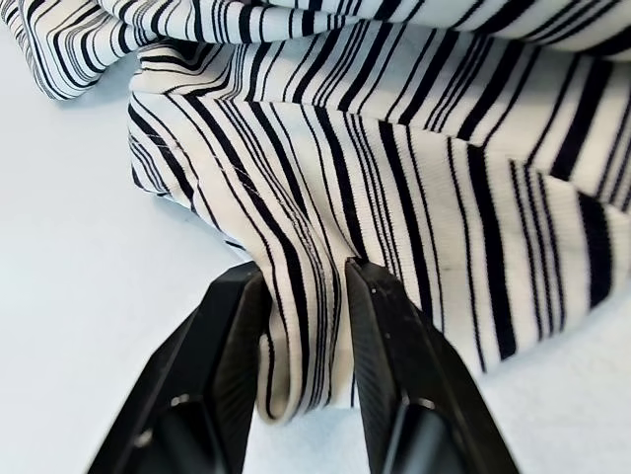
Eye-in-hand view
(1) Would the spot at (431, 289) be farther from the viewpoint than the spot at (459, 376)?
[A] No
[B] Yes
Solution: [B] Yes
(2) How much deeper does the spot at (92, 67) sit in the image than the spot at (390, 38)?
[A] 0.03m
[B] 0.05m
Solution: [B] 0.05m
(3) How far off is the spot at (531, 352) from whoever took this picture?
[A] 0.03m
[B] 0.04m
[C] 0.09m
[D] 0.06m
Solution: [C] 0.09m
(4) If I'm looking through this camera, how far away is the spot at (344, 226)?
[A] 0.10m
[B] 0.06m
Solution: [A] 0.10m
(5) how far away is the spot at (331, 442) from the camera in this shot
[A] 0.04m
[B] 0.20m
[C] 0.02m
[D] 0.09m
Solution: [D] 0.09m
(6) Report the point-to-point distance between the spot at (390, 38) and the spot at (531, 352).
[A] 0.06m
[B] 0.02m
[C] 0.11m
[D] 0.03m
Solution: [C] 0.11m
